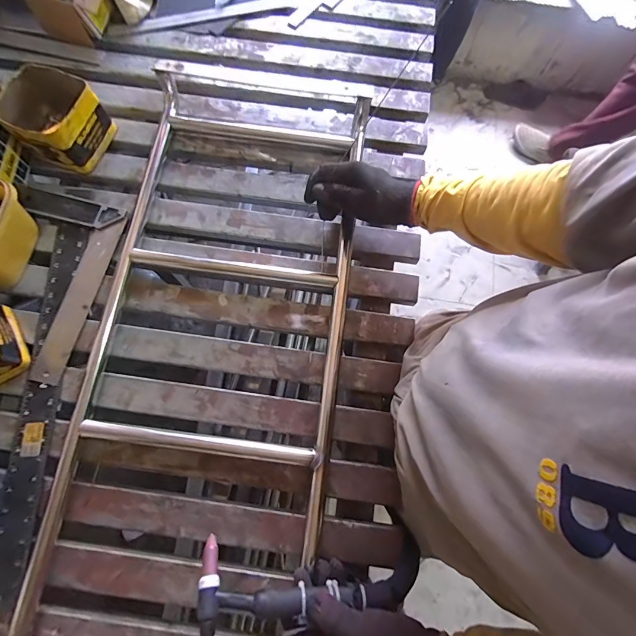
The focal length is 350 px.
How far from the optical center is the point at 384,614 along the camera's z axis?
395mm

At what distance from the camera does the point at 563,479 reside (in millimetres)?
187

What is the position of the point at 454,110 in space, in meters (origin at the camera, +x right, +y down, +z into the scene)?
(0.711, -1.078, 1.829)

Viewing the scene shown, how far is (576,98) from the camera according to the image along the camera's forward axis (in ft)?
6.240

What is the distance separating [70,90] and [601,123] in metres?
1.840

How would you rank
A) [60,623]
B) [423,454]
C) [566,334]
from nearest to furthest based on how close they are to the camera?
1. [566,334]
2. [423,454]
3. [60,623]

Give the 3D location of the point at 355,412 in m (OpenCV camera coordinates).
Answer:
(0.056, 0.140, 0.525)

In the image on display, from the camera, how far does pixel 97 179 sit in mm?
627

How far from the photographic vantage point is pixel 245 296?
564mm

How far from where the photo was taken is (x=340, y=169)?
1.632ft

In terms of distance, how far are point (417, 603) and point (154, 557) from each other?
3.301 feet

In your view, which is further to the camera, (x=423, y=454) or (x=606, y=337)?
(x=423, y=454)

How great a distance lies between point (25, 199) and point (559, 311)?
76.1 centimetres

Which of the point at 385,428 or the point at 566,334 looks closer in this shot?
the point at 566,334

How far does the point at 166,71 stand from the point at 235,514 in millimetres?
703

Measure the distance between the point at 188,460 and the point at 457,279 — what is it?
136.8 cm

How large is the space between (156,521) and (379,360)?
38.7 centimetres

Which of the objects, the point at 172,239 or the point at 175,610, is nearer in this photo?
the point at 175,610

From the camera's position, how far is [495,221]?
1.349 feet

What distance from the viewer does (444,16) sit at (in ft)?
5.210

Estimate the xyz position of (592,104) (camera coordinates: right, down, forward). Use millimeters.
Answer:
(1492, -1160, 1913)

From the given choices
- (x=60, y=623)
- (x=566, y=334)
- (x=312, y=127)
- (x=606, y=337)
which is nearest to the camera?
(x=606, y=337)

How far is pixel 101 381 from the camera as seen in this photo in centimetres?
52.7
